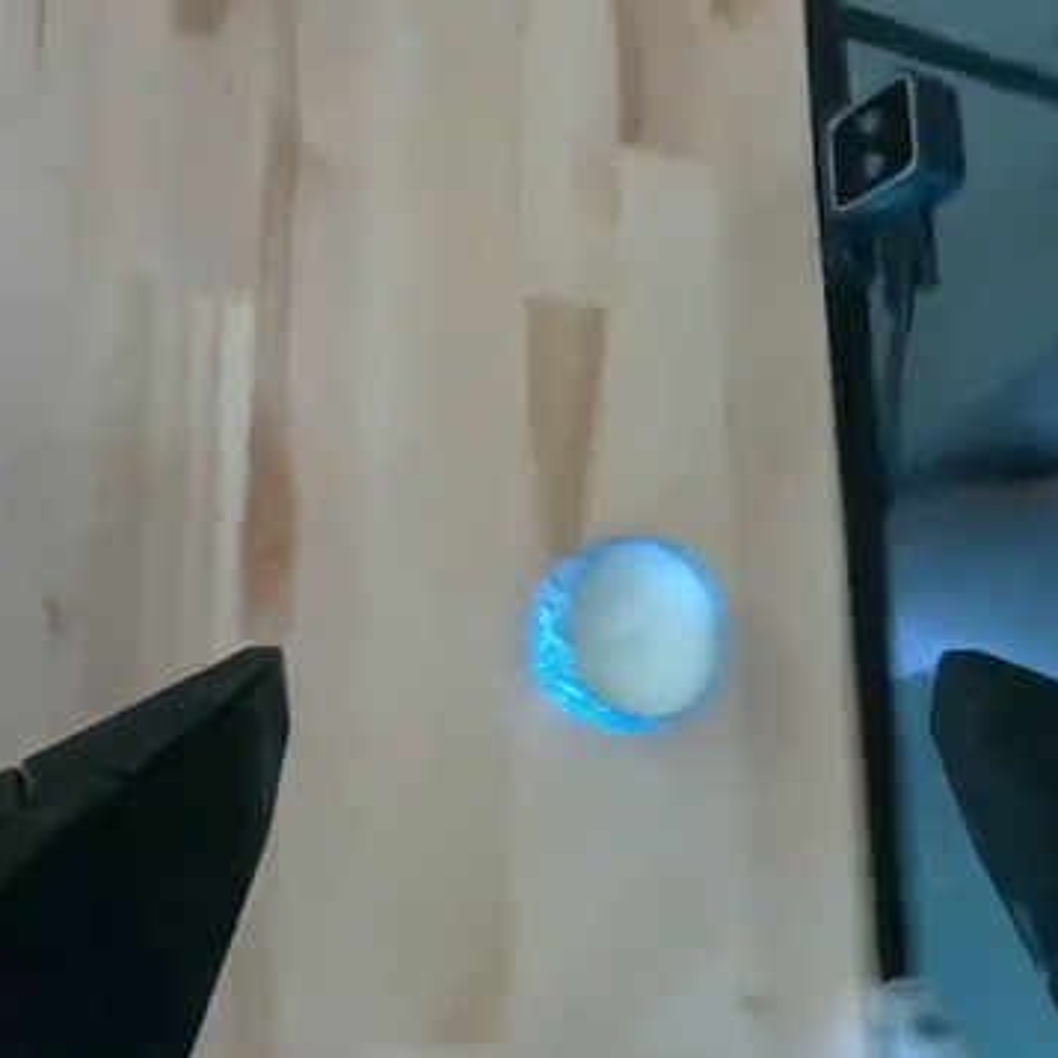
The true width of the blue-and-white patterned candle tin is 6cm.
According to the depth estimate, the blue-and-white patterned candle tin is 31cm from the camera.
